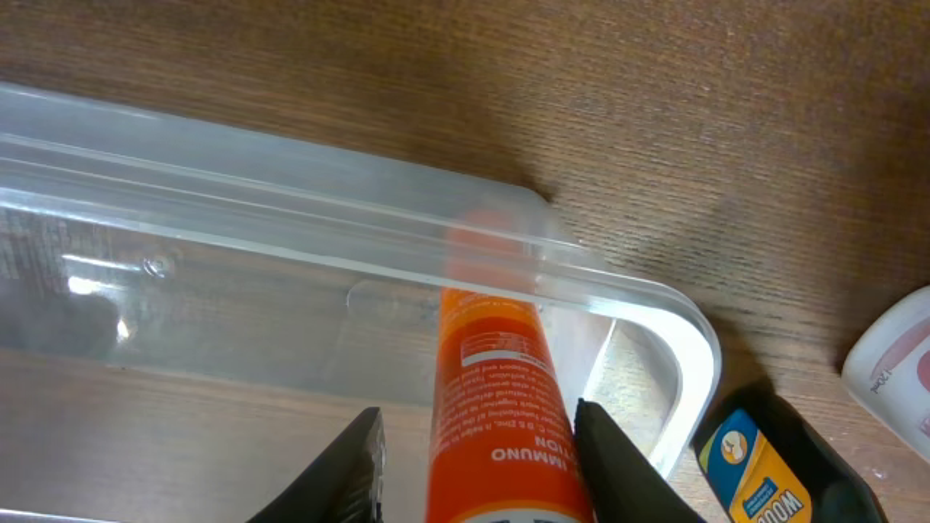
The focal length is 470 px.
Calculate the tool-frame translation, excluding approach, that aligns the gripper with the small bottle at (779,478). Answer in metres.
Go 0.123 m right and 0.080 m down.

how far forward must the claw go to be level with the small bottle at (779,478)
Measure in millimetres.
Roughly 58 mm.

